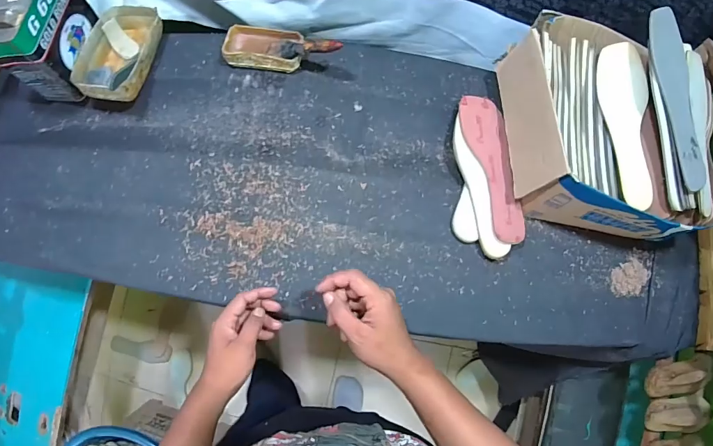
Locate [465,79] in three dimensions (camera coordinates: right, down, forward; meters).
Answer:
(0.199, -0.251, 0.715)

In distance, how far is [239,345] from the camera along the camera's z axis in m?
0.489

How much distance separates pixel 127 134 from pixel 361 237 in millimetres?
440

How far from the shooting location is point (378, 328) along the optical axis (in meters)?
0.460

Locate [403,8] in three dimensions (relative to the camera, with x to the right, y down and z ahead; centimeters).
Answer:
(12.0, -46.3, 85.4)

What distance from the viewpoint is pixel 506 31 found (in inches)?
35.10

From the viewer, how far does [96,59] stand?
24.93 inches

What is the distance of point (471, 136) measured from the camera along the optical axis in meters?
0.664

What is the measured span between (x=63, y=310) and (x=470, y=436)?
0.885 m

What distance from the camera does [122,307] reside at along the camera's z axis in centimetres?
141.7

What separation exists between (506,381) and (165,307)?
1164 millimetres

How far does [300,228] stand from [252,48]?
0.325 meters

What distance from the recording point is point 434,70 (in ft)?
2.354

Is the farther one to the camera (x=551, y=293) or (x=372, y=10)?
(x=372, y=10)

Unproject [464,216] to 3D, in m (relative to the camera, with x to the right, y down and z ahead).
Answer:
(0.166, -0.012, 0.649)

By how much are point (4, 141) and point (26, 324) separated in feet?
1.489

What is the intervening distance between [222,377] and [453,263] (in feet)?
1.229

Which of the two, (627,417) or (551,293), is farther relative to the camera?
(627,417)

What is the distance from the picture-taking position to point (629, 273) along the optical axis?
666 millimetres

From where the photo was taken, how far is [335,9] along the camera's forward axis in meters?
0.846
